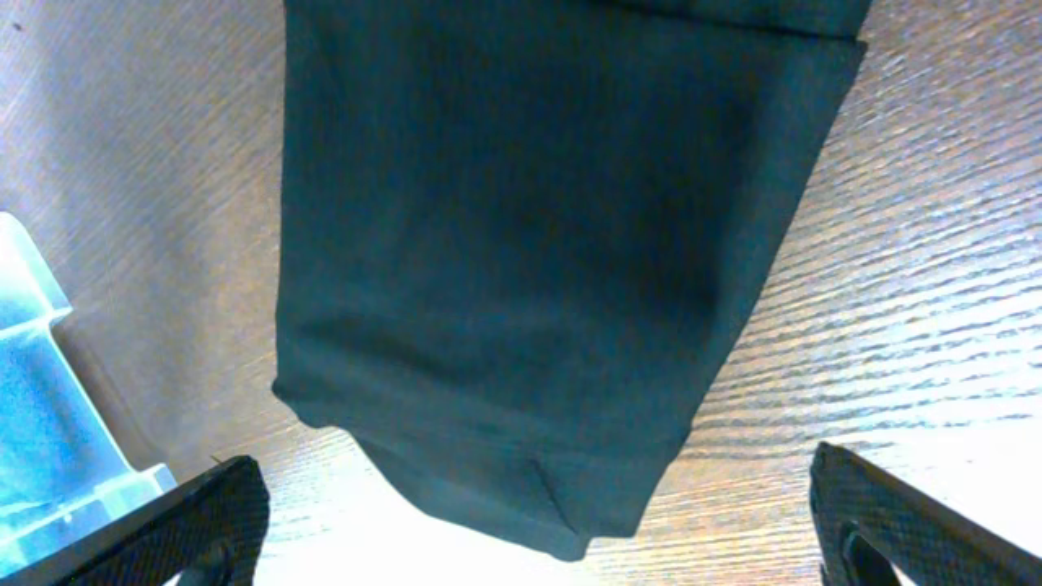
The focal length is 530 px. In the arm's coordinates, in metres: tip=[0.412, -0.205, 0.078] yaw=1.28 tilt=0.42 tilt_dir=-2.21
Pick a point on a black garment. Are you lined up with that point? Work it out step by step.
Black garment: pixel (551, 148)
Where the gripper would land: (610, 346)
Error right in the image ≈ -0.021 m
Error up in the image ≈ 0.056 m
Image right, in the arm's axes = (cos(yaw), sin(yaw)) = (cos(1.28), sin(1.28)) = (0.287, 0.958)
Image up, in the arm's axes = (-sin(yaw), cos(yaw)) = (-0.958, 0.287)
Move = error right * image right + error up * image up = -0.021 * (0.287, 0.958) + 0.056 * (-0.958, 0.287) = (-0.060, -0.004) m
Goal = tip + move = (0.412, -0.205) + (-0.060, -0.004) = (0.352, -0.209) m
Length of the move = sqrt((-0.060)^2 + (-0.004)^2) = 0.060 m
Lined up (within 0.02 m)? 0.060 >= 0.02, so no
